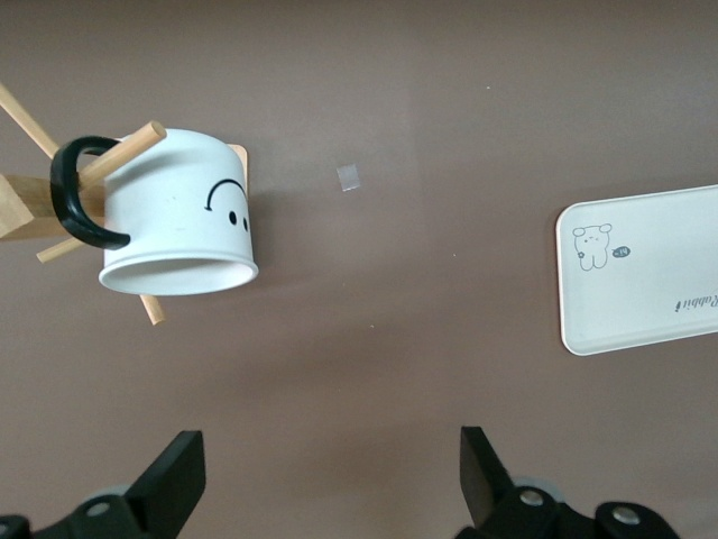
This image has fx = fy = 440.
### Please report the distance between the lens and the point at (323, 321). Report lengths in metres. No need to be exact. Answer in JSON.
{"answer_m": 0.57}

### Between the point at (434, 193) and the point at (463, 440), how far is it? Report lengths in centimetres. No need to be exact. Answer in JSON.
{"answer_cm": 46}

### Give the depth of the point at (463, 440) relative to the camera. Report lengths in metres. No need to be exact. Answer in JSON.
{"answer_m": 0.14}

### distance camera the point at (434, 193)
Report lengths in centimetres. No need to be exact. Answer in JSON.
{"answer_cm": 57}

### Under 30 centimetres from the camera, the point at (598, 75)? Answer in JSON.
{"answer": false}

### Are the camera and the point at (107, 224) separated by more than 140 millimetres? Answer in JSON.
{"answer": true}

